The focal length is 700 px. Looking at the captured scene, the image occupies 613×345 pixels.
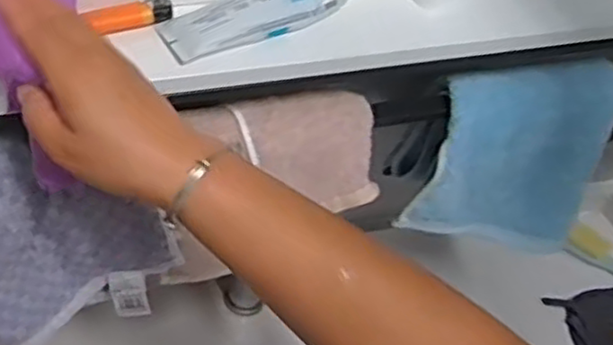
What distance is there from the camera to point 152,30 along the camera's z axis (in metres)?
0.514

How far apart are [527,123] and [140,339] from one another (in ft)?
1.624

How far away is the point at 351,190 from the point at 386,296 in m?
0.180

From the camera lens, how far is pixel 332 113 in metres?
0.569

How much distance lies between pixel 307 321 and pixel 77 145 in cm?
16.5

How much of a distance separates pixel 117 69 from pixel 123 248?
0.696 ft

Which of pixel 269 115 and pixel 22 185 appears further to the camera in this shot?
pixel 269 115

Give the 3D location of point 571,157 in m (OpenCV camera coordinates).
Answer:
(0.226, -0.012, 0.679)

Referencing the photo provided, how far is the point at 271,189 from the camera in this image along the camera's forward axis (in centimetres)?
40.6

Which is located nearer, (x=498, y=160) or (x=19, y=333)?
(x=19, y=333)

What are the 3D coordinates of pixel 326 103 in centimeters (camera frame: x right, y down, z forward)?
(1.3, -5.5, 57.2)

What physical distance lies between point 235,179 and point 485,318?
0.159 metres

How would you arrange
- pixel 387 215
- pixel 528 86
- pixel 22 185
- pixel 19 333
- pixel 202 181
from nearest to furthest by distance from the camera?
1. pixel 202 181
2. pixel 22 185
3. pixel 19 333
4. pixel 528 86
5. pixel 387 215

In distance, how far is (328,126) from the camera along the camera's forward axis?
0.563 meters

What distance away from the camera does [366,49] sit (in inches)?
23.81

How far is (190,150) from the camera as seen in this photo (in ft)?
1.281

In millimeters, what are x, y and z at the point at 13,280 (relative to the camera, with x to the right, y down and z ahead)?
(-235, 87, 526)

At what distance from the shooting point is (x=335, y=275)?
40.0 cm

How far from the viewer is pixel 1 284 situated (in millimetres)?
518

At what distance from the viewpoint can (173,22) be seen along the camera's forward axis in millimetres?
518

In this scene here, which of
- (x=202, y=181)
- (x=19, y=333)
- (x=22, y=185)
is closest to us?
(x=202, y=181)

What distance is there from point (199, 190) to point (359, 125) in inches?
8.71
